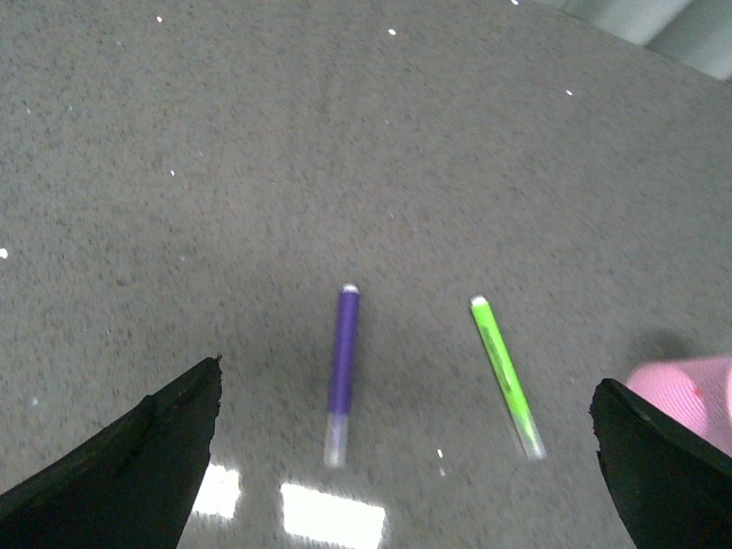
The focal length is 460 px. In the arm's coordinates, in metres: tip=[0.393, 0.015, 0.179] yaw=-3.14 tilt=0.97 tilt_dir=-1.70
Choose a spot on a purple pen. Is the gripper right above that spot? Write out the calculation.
Purple pen: at (336, 435)
Spot straight below the gripper: (301, 455)
Offset right in the image ≈ 0.024 m
Offset up in the image ≈ 0.014 m
Image right, in the arm's axes = (cos(yaw), sin(yaw)) = (cos(-3.14), sin(-3.14)) = (-1.000, -0.002)
Image up, in the arm's axes = (-sin(yaw), cos(yaw)) = (0.002, -1.000)
Move = offset right × image right + offset up × image up = 0.024 × (-1.000, -0.002) + 0.014 × (0.002, -1.000) = (-0.024, -0.014) m
New position = tip + move = (0.393, 0.015) + (-0.024, -0.014) = (0.369, 0.001) m
Distance to move = √((-0.024)² + (-0.014)²) = 0.028 m
Lined up (within 0.02 m)? 0.028 ≥ 0.02, so no
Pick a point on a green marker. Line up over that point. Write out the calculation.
Green marker: at (486, 323)
Spot straight below the gripper: (301, 455)
Offset right in the image ≈ 0.139 m
Offset up in the image ≈ 0.103 m
Image right, in the arm's axes = (cos(yaw), sin(yaw)) = (cos(-3.14), sin(-3.14)) = (-1.000, -0.002)
Image up, in the arm's axes = (-sin(yaw), cos(yaw)) = (0.002, -1.000)
Move = offset right × image right + offset up × image up = 0.139 × (-1.000, -0.002) + 0.103 × (0.002, -1.000) = (-0.139, -0.103) m
New position = tip + move = (0.393, 0.015) + (-0.139, -0.103) = (0.254, -0.088) m
Distance to move = √((-0.139)² + (-0.103)²) = 0.173 m
Already lined up (within 0.02 m)? 0.173 ≥ 0.02, so no
